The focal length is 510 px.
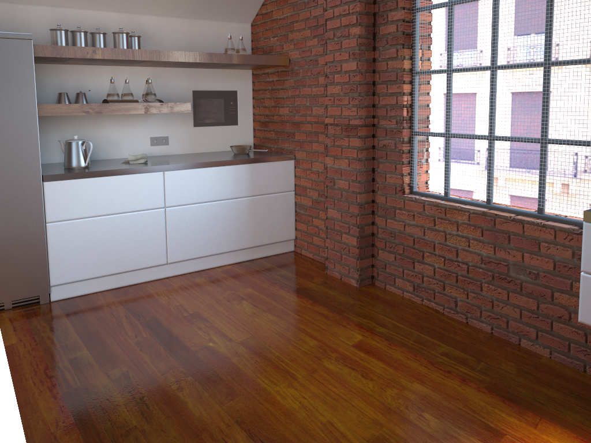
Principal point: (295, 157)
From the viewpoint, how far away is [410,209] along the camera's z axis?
3.33 metres

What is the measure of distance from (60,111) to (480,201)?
110 inches

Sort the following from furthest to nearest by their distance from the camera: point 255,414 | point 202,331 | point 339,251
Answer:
point 339,251
point 202,331
point 255,414

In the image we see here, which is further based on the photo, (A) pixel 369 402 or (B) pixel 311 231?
(B) pixel 311 231

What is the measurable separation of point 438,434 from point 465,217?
4.25 ft

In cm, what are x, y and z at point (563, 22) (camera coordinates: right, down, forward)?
(304, -154, 576)

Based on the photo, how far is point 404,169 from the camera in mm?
3379

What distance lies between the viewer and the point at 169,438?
2.02 metres

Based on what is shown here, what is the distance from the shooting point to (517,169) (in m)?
6.27

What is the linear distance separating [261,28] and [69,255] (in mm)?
2570

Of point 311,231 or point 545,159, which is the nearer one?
point 545,159

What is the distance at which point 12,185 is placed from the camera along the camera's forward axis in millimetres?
3210

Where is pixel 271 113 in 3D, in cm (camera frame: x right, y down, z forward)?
(-22, -41, 471)

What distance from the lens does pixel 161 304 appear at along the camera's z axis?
11.0ft

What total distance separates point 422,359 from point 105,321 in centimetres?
188

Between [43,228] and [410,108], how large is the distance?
2539 mm

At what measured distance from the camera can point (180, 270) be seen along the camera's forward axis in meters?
3.93

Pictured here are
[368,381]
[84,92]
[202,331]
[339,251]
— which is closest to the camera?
[368,381]

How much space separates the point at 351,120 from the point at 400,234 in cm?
85

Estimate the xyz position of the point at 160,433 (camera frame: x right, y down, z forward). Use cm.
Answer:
(-54, 111, 205)

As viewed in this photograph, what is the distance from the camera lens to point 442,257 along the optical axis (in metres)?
3.16

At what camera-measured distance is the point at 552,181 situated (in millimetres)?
5992
